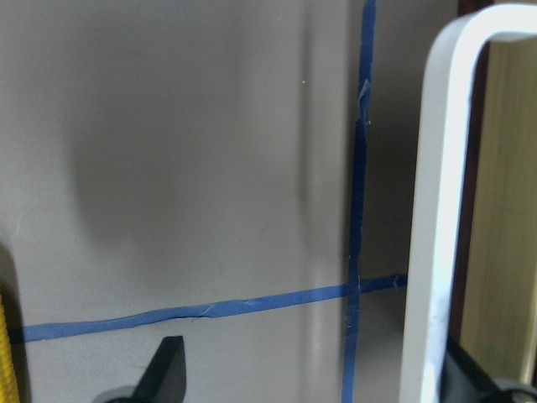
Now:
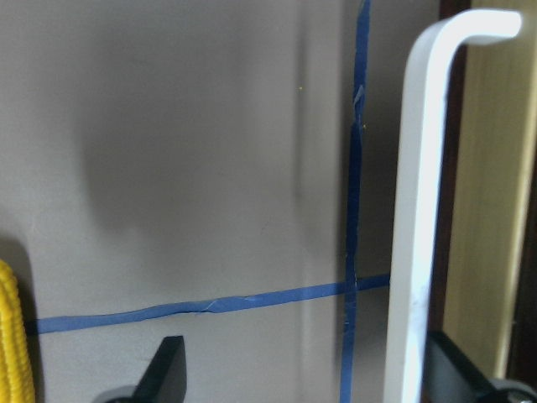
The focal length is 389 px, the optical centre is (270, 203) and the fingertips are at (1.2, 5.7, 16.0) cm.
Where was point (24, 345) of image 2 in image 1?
[8, 356]
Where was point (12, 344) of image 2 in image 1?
out of view
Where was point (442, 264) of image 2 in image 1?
[461, 271]
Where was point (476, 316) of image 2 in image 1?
[497, 328]
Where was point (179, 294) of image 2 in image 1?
[174, 298]
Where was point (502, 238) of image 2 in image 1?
[529, 245]
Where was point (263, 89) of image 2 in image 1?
[264, 82]
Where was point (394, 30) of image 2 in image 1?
[401, 22]
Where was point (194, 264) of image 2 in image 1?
[190, 267]
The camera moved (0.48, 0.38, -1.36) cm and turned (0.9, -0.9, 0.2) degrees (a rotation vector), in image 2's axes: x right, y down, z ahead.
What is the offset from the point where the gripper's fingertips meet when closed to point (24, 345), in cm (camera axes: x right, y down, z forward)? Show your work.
Match in image 1: (8, 356)
Lens distortion: small
Without the rotation = (8, 356) rotated by (-0.9, 0.9, -0.2) degrees = (16, 362)
Shift in y = 362 − 345 = 17 px
Pixels from centre = 362 − 203 = 159 px
Depth = (focal length × move down − pixels from centre × move ahead) ÷ shift = (389 × 0.38 − 159 × (-1.36)) ÷ 17 = (147.82 − (-216.24)) ÷ 17 = 364.06 ÷ 17 = 21.4 cm
Right of the camera = (x − centre x) × depth ÷ focal length = (24 − 270) × 21.4 ÷ 389 = -13.5 cm
Down from the camera = (y − centre y) × depth ÷ focal length = (345 − 203) × 21.4 ÷ 389 = 7.8 cm
From the fingertips = (right, down, depth) − fingertips = (-13.5, 7.8, 21.4) − (1.2, 5.7, 16.0) = (-14.7, 2.1, 5.4) cm
Would the fingertips close on that exact spot? no
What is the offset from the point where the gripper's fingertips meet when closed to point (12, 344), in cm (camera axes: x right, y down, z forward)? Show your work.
Match in image 1: out of view, so can't triangulate
Depth by eye ≈ 19.9 cm
Right of the camera = (x − centre x) × depth ÷ focal length = (12 − 270) × 19.9 ÷ 389 = -13.2 cm
Down from the camera = (y − centre y) × depth ÷ focal length = (344 − 203) × 19.9 ÷ 389 = 7.2 cm
From the fingertips = (right, down, depth) − fingertips = (-13.2, 7.2, 19.9) − (1.2, 5.7, 16.0) = (-14.4, 1.5, 3.9) cm
Would the fingertips close on that exact spot? no
